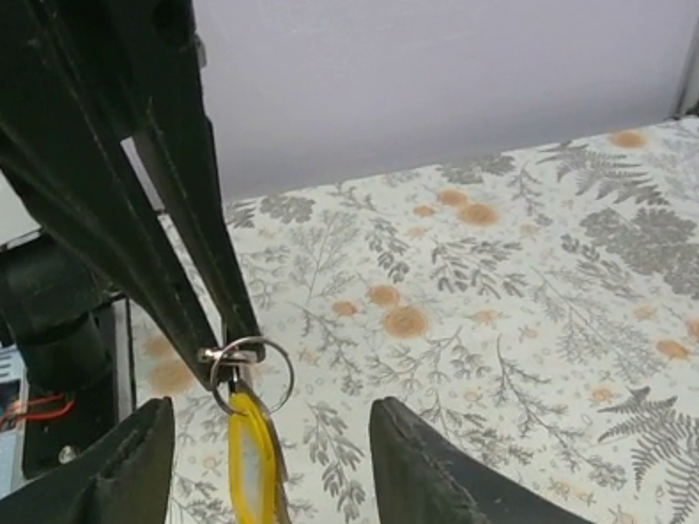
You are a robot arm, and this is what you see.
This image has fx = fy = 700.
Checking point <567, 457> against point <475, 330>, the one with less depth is point <567, 457>.
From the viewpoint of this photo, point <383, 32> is 779 millimetres away.
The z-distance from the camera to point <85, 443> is 485 millimetres.
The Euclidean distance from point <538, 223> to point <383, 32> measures 267 millimetres.
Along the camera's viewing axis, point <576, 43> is 853 millimetres out.
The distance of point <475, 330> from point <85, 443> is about 324 millimetres.
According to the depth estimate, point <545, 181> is 773 millimetres from the camera.
